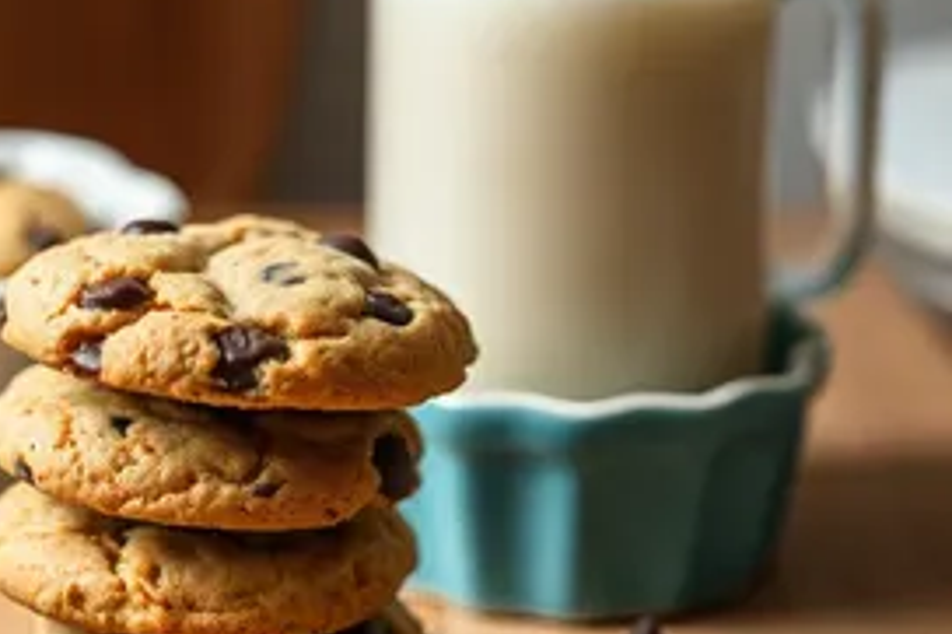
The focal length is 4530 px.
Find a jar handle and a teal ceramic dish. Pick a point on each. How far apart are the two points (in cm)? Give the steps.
Jar handle: pixel (848, 96), depth ≈ 86.2 cm
Teal ceramic dish: pixel (614, 492), depth ≈ 80.0 cm
Difference in the image plane ≈ 8.7 cm
Depth difference = 86.2 - 80.0 = 6.2 cm
Total distance = sqrt(difference in the image plane^2 + depth difference^2) = sqrt(8.7^2 + 6.2^2) = 10.7 cm
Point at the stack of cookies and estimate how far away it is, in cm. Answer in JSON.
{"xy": [215, 485], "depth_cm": 71.3}
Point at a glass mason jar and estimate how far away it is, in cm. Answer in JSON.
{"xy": [600, 61], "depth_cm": 79.3}
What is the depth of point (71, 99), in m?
1.079
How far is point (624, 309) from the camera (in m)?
0.808
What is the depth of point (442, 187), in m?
0.812
